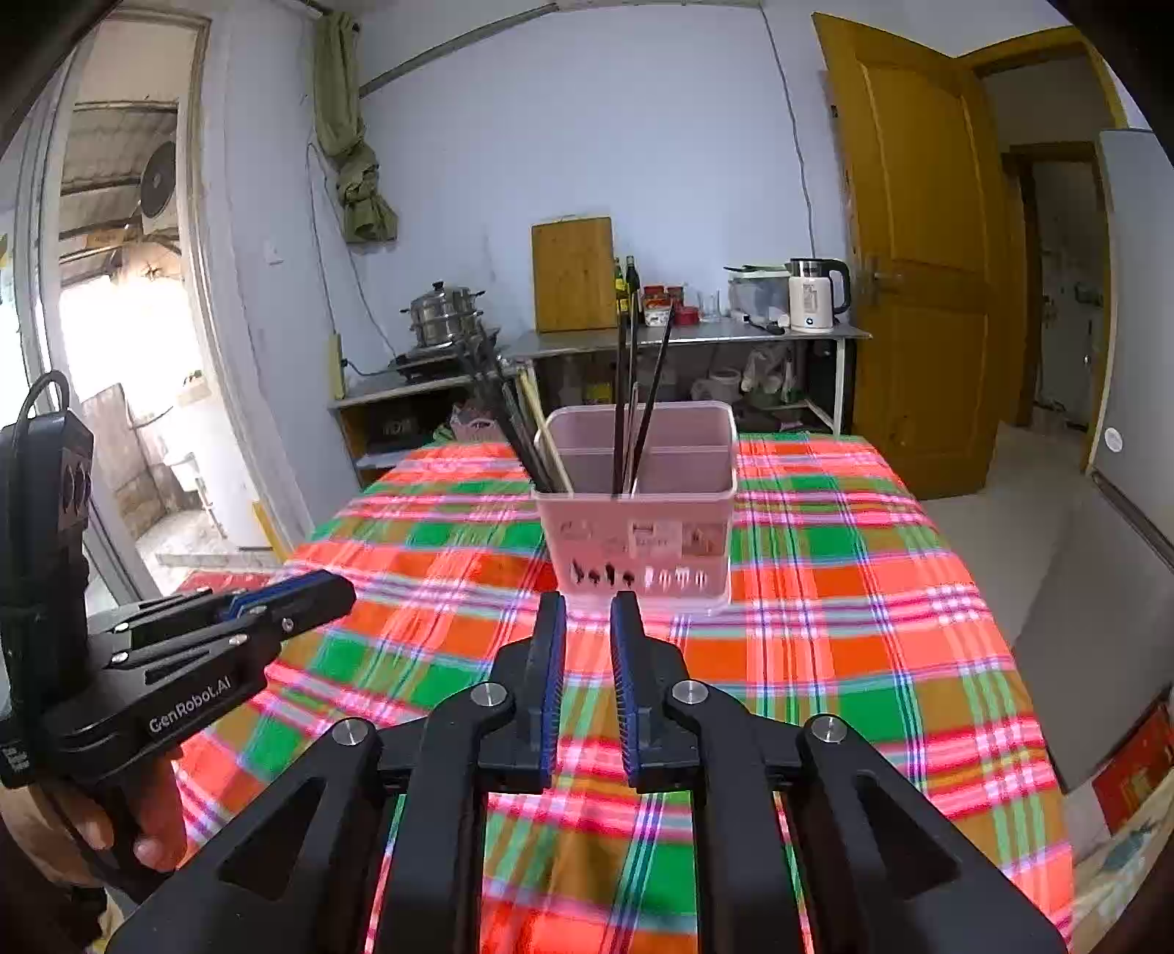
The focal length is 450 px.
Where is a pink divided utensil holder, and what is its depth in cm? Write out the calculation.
Pixel: (658, 541)
Endpoints: (537, 507), (733, 507)
Apparent span = 733 - 537 = 196 px
True span: about 14.0 cm
Depth = focal length * true span / apparent span = 450 * 14.0 / 196 = 32.1 cm
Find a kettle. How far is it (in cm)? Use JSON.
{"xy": [813, 310], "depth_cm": 118.6}
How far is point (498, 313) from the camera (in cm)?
173.4
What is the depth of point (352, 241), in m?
1.48
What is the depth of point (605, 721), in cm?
27.1
